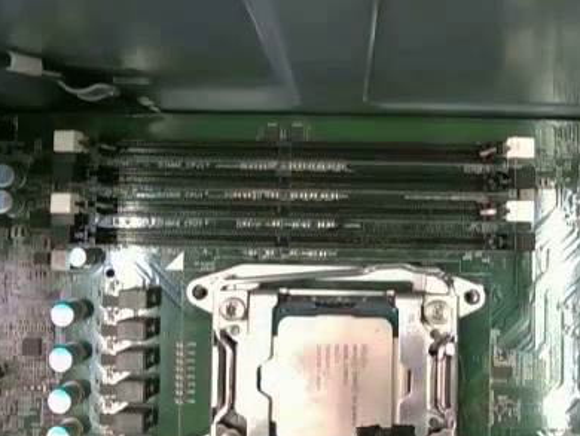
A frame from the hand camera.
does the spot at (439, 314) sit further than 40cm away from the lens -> No
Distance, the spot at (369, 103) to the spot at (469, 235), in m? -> That's roughly 0.057m.
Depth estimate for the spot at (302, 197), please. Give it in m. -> Roughly 0.207m.
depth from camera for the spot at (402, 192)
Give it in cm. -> 20.3cm or so.
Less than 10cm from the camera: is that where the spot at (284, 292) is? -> No
